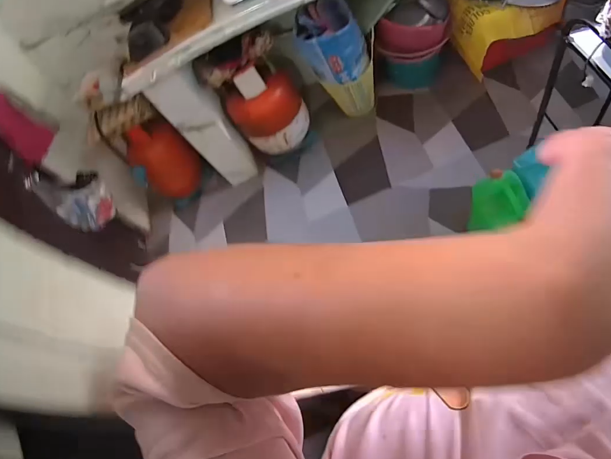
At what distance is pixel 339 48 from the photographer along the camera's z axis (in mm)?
1219

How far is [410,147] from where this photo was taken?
152.3 centimetres

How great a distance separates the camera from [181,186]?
5.684ft

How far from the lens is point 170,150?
1535 millimetres

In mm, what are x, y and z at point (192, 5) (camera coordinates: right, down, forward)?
(-464, -791, 1085)

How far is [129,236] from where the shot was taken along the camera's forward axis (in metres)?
1.953

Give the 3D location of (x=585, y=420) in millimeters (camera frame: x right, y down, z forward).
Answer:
(163, 127, 148)

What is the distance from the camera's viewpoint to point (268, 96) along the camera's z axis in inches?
54.18

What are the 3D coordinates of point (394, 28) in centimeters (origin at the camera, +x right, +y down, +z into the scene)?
(33.9, -84.1, 129.6)

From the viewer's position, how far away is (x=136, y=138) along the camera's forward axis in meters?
1.436

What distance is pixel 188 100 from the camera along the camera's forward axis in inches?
51.50

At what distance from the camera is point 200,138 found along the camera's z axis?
1456mm
